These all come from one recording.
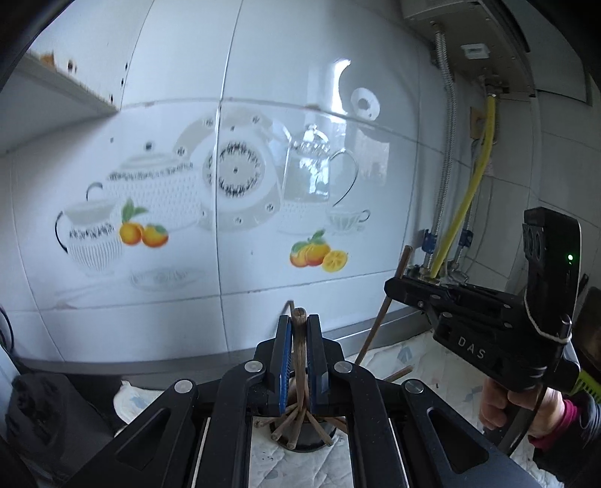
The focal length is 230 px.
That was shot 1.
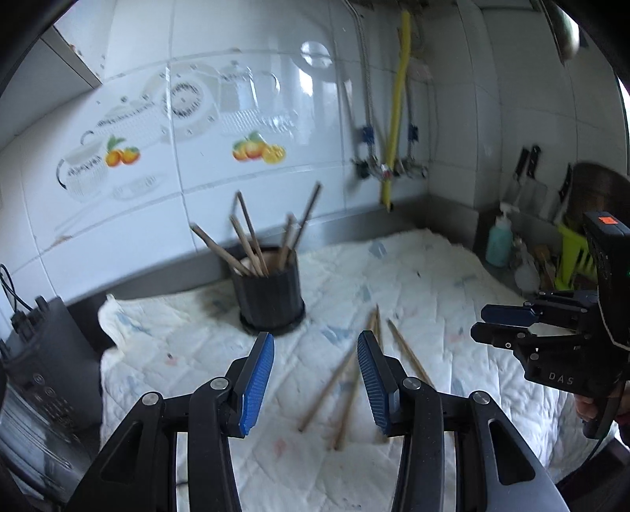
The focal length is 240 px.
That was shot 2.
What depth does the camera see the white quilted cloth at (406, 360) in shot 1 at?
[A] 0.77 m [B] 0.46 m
[B] 0.46 m
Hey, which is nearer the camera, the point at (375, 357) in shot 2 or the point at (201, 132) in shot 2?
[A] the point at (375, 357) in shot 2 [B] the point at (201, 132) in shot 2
[A] the point at (375, 357) in shot 2
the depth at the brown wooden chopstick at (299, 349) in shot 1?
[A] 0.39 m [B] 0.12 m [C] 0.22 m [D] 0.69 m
[B] 0.12 m
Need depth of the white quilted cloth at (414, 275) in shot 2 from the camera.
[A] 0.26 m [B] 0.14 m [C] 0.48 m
[C] 0.48 m
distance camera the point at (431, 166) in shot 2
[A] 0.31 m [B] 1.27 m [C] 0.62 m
[C] 0.62 m
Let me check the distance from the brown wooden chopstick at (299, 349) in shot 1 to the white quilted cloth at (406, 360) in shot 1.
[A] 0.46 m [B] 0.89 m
[A] 0.46 m
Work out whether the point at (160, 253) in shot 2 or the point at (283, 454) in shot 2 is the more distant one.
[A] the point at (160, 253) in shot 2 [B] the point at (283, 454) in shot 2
[A] the point at (160, 253) in shot 2
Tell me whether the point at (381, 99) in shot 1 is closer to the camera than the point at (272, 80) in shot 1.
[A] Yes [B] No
[B] No
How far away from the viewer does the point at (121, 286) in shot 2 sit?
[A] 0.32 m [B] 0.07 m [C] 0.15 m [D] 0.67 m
[A] 0.32 m
